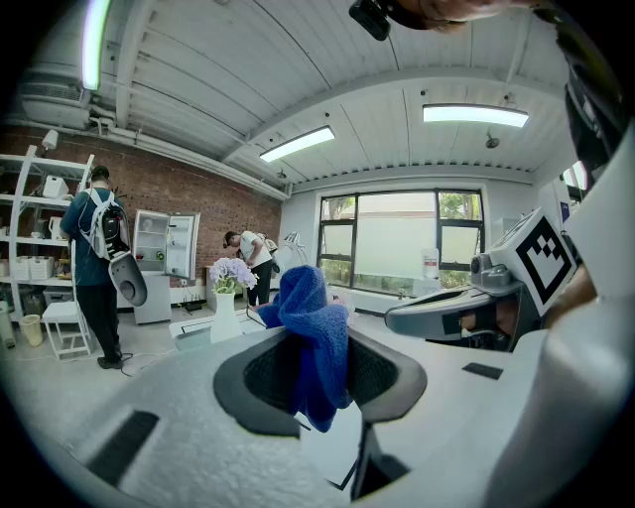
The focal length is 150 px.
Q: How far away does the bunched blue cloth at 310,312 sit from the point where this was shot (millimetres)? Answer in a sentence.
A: Relative to the camera, the bunched blue cloth at 310,312 sits at a depth of 84 mm.
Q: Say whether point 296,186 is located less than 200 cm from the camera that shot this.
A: No
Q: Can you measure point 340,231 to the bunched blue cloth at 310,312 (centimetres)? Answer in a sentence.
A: A straight line from point 340,231 to the bunched blue cloth at 310,312 would be 343.5 cm long.
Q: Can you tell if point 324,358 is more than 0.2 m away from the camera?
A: No
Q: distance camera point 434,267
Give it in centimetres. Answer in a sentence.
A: From where the picture was taken, point 434,267 is about 199.1 cm away.
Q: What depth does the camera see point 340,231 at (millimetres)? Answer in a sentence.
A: Point 340,231 lies at roughly 3439 mm from the camera.
